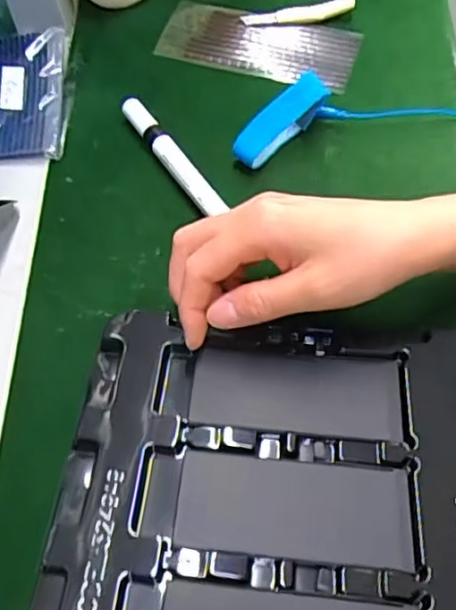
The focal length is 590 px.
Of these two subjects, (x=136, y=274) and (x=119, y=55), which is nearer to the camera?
(x=136, y=274)

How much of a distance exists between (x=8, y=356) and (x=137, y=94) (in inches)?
8.48

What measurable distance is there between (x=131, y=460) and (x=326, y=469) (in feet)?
0.313

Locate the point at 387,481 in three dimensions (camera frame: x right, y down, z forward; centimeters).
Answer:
(7.7, 8.6, 28.3)

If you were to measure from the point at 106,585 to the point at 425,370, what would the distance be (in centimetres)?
19.3

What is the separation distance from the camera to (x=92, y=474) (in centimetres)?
28.0

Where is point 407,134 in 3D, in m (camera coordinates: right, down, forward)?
(0.126, -0.118, 0.427)

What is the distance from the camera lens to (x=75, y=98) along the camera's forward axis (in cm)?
44.8

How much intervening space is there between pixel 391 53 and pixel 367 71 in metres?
0.024

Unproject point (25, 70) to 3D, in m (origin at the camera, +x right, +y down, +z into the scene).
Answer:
(-0.149, -0.171, 0.446)

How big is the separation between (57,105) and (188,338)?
22.1 centimetres

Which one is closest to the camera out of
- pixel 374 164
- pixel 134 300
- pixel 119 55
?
pixel 134 300

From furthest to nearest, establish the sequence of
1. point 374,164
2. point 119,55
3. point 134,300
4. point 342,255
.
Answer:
point 119,55, point 374,164, point 134,300, point 342,255

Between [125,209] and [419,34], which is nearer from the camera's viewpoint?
[125,209]

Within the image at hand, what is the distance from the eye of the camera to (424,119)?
42.7 cm

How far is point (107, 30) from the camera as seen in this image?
0.480m

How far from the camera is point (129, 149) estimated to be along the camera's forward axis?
1.387ft

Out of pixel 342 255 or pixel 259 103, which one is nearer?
pixel 342 255

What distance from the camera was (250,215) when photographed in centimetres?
29.0

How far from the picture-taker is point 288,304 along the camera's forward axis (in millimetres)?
295

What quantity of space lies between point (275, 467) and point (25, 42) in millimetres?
364

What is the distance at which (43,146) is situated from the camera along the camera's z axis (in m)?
0.418

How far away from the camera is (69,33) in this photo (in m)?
0.474
